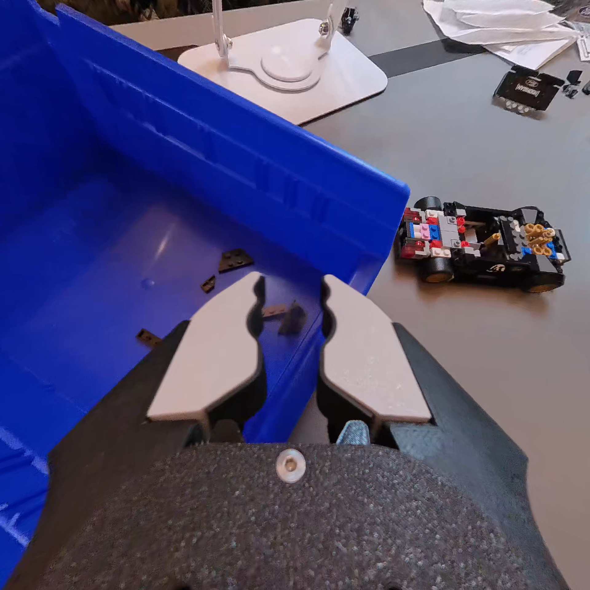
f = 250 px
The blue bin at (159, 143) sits 20.1 centimeters from the camera.
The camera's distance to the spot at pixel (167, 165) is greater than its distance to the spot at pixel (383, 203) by 7.4 centimeters.
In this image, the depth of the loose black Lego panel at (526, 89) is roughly 31.0 centimeters.
